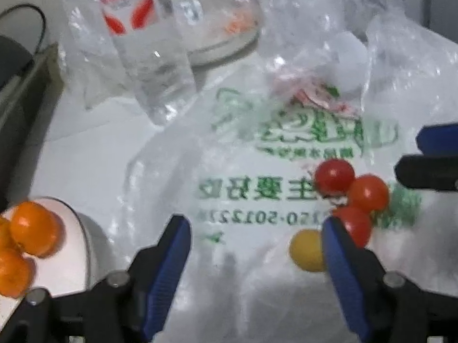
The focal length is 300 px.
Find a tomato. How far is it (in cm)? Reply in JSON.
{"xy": [334, 176], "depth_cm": 19.1}
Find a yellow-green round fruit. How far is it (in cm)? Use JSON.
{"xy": [305, 250], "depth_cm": 15.8}
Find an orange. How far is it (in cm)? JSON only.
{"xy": [35, 228], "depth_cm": 17.4}
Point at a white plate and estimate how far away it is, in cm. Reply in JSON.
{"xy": [64, 274], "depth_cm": 17.6}
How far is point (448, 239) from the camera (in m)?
0.153
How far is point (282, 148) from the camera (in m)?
0.249
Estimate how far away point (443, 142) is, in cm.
14.2
